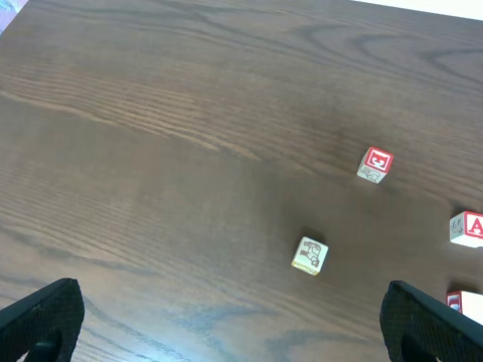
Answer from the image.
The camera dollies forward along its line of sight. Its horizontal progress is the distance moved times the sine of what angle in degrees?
24
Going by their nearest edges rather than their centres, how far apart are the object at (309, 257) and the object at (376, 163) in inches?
4.5
